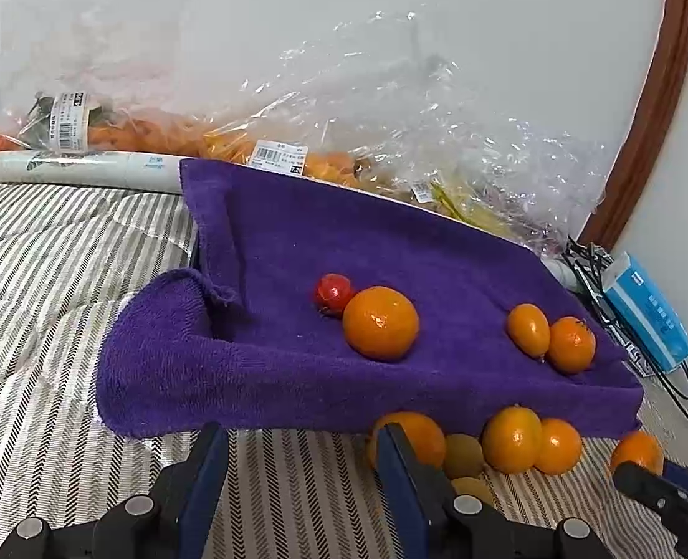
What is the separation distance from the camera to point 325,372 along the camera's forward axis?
144 millimetres

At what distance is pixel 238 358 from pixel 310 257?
5.87 inches

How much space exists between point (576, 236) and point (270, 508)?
79.9 centimetres

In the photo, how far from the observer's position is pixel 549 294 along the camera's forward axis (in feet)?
1.131

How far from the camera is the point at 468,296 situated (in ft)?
1.028

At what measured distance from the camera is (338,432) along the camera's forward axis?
0.162m

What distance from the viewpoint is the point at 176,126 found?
356mm

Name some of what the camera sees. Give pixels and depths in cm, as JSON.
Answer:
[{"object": "round mandarin", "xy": [380, 323], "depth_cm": 19.3}, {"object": "purple towel", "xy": [371, 250], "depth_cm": 31.5}, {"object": "oval kumquat-like fruit", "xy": [528, 326], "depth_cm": 26.5}, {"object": "small red fruit", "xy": [332, 292], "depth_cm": 21.6}]

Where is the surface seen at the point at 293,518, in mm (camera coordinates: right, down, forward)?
(-17, 89, 123)

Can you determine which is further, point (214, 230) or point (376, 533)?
point (214, 230)

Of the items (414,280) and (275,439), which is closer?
(275,439)

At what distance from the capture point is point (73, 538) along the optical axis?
5.2 cm

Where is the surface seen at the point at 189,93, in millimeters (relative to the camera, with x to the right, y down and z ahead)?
(-156, -204, 351)

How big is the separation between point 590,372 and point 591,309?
0.208 meters

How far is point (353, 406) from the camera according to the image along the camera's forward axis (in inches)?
6.09

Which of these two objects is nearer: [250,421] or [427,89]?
[250,421]

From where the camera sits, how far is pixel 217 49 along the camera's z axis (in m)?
0.333

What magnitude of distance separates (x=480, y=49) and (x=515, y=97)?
9.6cm
